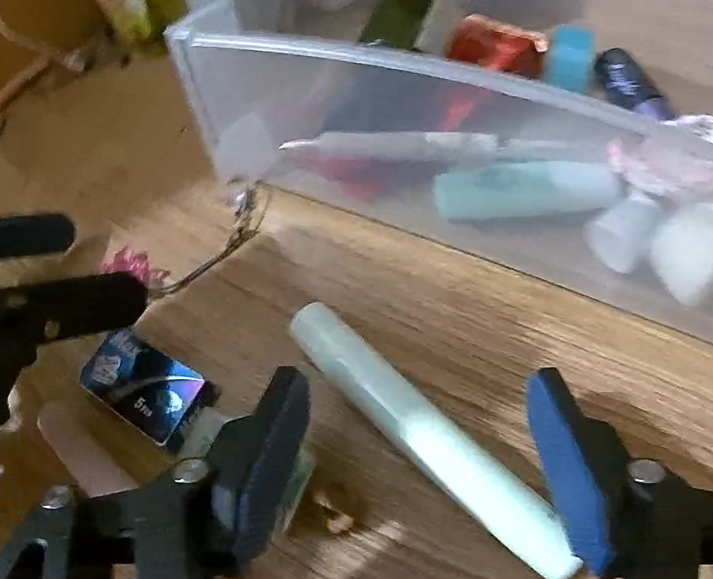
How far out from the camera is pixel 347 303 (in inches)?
6.46

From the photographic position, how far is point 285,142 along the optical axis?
17.3cm

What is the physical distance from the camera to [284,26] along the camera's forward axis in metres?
0.194

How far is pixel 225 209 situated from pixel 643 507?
0.613 ft

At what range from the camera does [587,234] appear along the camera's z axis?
0.426 ft

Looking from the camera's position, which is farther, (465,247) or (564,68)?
(564,68)

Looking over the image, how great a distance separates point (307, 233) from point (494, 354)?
0.283ft

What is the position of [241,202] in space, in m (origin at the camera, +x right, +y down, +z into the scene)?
(-0.051, -0.037, 0.202)

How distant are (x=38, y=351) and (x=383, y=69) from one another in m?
0.173

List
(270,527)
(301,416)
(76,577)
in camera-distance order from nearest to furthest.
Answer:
1. (76,577)
2. (270,527)
3. (301,416)

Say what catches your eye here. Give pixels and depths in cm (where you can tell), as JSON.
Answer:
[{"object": "clear plastic bin", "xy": [578, 282]}, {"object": "pale mint tube", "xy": [431, 444], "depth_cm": 11.7}, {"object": "blue packet", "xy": [147, 386], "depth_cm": 14.4}]

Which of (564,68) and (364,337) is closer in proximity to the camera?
(364,337)

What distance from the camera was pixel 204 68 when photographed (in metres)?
0.157

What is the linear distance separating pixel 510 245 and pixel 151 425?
5.16 inches

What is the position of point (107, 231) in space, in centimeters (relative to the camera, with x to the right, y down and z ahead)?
(-12.0, -2.5, 20.4)

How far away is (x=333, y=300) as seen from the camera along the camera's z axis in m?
0.165

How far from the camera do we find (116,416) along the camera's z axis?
5.79 inches

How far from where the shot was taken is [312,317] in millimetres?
144
